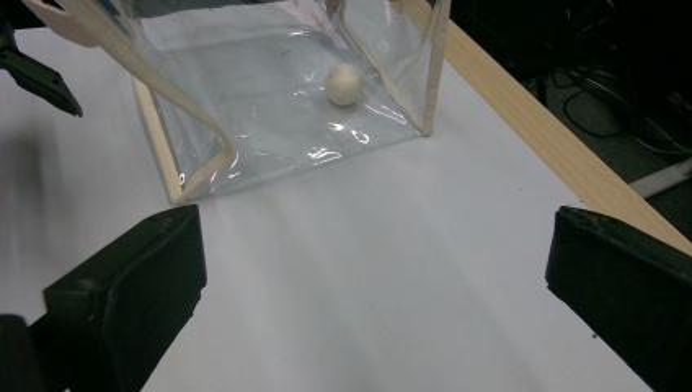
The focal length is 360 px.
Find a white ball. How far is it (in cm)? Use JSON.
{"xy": [345, 84], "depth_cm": 34.5}
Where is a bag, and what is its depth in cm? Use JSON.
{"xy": [284, 85], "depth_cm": 37.4}
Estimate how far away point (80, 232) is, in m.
0.26
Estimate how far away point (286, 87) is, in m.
0.37
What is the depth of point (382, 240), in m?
0.28
